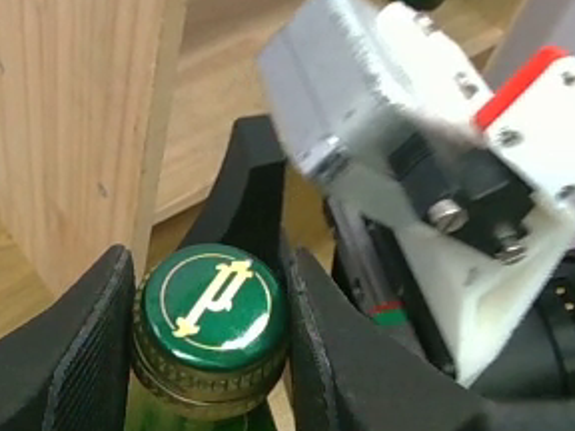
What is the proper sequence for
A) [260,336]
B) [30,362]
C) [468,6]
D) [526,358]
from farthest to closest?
[468,6] > [526,358] > [260,336] > [30,362]

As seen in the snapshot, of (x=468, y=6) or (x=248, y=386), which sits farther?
(x=468, y=6)

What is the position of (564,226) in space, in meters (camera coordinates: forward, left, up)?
(0.140, -0.048, -0.002)

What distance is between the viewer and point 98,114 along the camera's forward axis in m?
0.443

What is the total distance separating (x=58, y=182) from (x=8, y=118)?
70mm

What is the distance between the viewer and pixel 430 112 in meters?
0.130

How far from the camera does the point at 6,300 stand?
2.144ft

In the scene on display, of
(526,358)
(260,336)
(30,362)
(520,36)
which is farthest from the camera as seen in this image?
(520,36)

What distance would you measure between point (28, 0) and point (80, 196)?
0.443 ft

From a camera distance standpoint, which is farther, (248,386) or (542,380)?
(542,380)

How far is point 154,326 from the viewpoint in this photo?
12.7 cm

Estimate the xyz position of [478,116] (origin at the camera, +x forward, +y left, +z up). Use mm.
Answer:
(130, -31, 16)

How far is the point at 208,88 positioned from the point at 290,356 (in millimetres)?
439

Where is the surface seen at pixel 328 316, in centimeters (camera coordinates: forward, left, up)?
(10.8, -0.5, -1.4)

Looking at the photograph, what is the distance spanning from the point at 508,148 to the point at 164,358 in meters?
0.064

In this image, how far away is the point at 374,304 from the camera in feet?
0.611

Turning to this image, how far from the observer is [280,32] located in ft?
0.522

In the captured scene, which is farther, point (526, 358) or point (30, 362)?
point (526, 358)

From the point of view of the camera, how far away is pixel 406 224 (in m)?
0.149

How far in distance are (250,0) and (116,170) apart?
234 millimetres

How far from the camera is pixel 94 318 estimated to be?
109 millimetres

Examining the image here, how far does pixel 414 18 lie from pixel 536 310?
0.088 m

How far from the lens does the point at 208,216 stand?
0.743ft
